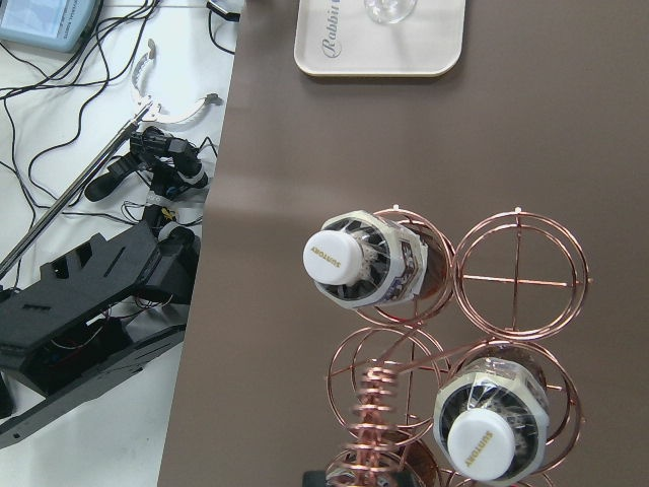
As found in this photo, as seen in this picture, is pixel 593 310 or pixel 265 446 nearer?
pixel 593 310

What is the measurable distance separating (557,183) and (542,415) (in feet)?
1.289

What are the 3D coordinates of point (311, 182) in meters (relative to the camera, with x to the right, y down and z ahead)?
(-0.019, -0.093, 0.681)

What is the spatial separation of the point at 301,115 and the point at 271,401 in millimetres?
412

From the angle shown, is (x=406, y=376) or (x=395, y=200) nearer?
(x=406, y=376)

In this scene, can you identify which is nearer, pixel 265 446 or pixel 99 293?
pixel 265 446

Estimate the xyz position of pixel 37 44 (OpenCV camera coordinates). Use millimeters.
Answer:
(-582, -409, 949)

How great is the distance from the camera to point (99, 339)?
77.3cm

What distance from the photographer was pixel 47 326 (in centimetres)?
66.3

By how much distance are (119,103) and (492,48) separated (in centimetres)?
67.6

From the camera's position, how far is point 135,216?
0.853 m

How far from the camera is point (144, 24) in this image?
912 mm

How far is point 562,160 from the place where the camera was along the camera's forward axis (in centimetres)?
59.8

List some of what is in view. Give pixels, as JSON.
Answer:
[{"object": "empty ring", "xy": [518, 271]}]

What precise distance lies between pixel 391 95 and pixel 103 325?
0.584 metres

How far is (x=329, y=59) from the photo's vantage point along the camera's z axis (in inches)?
27.50

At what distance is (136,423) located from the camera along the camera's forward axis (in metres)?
0.799

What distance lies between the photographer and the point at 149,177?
0.844 metres
